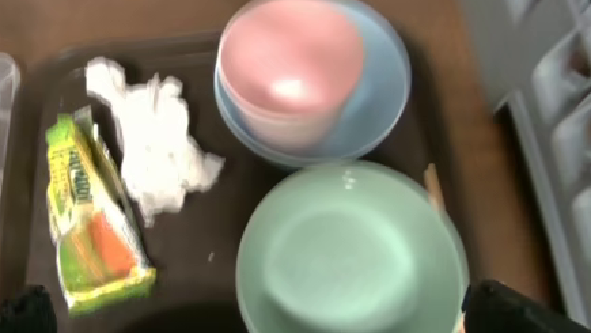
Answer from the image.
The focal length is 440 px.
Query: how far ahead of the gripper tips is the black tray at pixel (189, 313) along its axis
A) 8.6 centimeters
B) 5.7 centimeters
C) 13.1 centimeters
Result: C
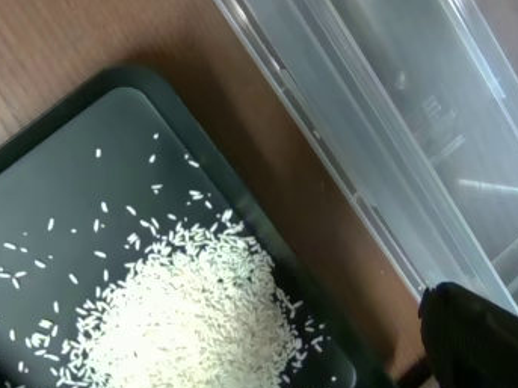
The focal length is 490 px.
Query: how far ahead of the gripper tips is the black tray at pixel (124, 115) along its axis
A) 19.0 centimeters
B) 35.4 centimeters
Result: A
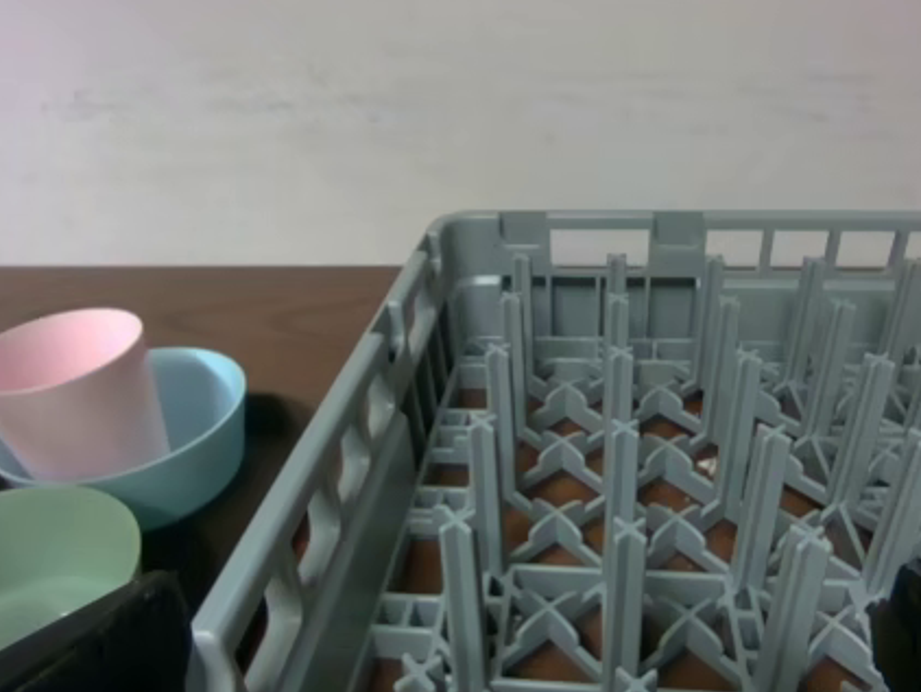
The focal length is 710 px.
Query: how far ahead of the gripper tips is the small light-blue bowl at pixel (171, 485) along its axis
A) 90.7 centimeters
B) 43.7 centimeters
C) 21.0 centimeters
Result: C
